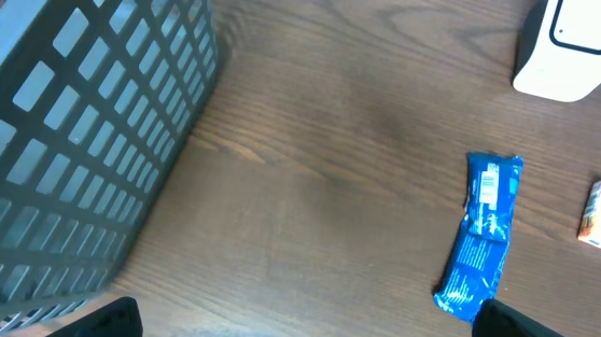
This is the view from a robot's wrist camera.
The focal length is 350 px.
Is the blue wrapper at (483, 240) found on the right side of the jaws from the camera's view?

Yes.

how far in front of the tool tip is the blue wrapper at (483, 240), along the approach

24.5 cm.

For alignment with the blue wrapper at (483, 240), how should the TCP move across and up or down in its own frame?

19.2 cm right, then 13.8 cm down.

